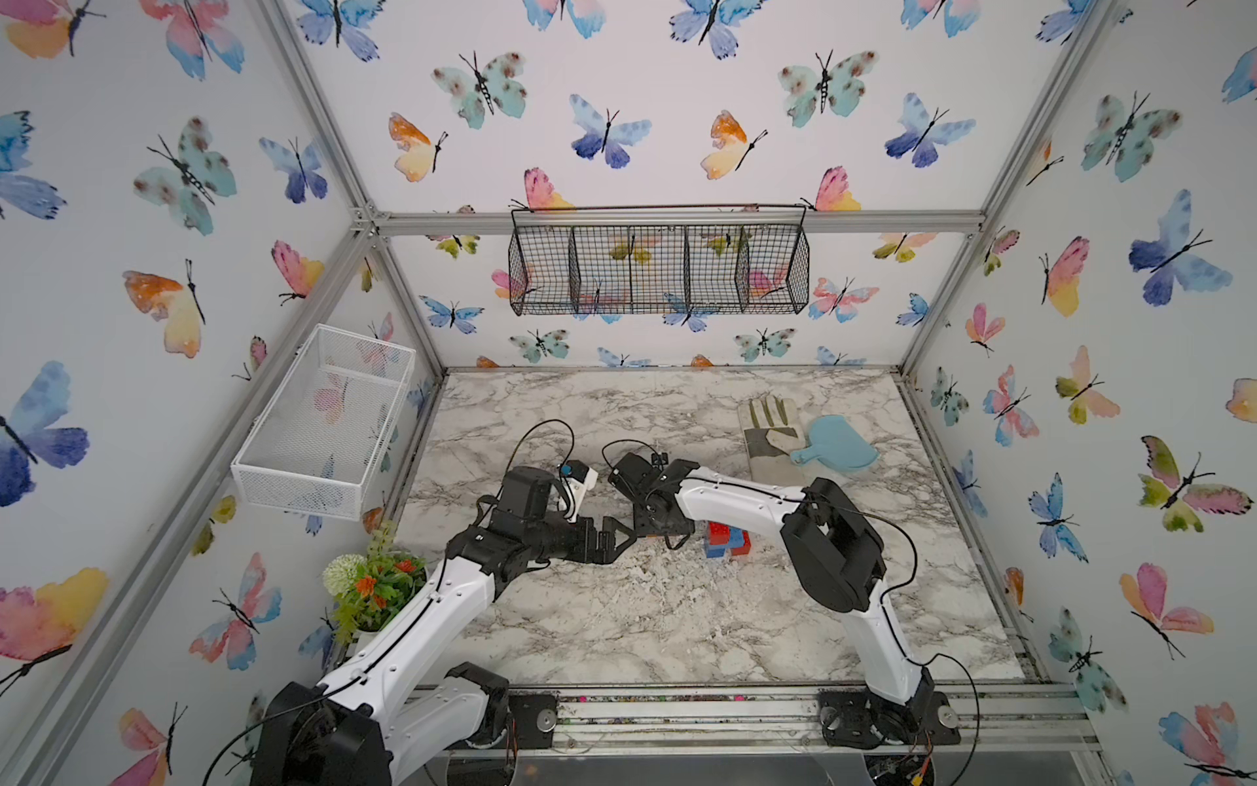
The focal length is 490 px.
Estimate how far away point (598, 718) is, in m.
0.77
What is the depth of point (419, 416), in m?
1.20
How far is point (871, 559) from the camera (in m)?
0.57
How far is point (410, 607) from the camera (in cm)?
50.1
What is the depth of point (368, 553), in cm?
77.6
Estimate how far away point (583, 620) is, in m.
0.85
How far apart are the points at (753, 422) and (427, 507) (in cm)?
71.2
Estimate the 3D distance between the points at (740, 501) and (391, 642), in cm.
39.9
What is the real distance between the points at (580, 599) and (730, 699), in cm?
29.6
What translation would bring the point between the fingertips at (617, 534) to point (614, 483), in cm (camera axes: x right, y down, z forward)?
-0.3, -8.4, -1.2
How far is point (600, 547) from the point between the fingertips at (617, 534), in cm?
9.6
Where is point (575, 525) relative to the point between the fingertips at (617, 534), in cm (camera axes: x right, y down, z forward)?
-5.5, -3.2, -8.3
